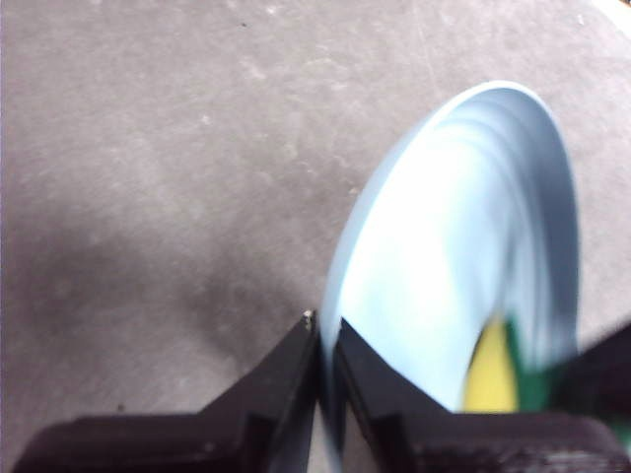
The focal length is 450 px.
the depth at the plate at pixel (444, 277)? In centimeters, please. Reply in plain English. Answer: In this image, the depth of the plate at pixel (444, 277) is roughly 18.1 cm.
Taking depth into account, what's the distance between the plate at pixel (444, 277) and pixel (232, 352)? In centimeters, please. Reply in plain English. Answer: Measured point to point, the plate at pixel (444, 277) and pixel (232, 352) are 15.8 cm apart.
Give the 3D distance separating pixel (291, 342) and pixel (416, 61). In centimeters, please. Reply in plain English. Answer: The 3D distance between pixel (291, 342) and pixel (416, 61) comes to 45.2 cm.
I'm wondering how far pixel (326, 181) is from pixel (408, 73). In centimeters, please. Reply in plain English. Answer: The real-world distance between pixel (408, 73) and pixel (326, 181) is approximately 18.5 cm.
In this photo, does pixel (291, 342) lie less than 5 cm from the point the shot was taken from? Return a boolean. Answer: false
Tell me the distance from the camera to pixel (385, 33). In centimeters, please. Reply in plain English. Answer: Along the camera's viewing axis, pixel (385, 33) is 49.4 cm out.
Pixel (416, 61) or pixel (326, 181): which one is nearer the camera? Reply in plain English. Answer: Measured from the camera, the closer of pixel (416, 61) and pixel (326, 181) is pixel (326, 181).
When you look at this photo, can you tell me which of the two, pixel (283, 114) or pixel (408, 73), is positioned farther away from the camera that took it? Reply in plain English. Answer: Given pixel (283, 114) and pixel (408, 73), the farther one from the lens is pixel (408, 73).
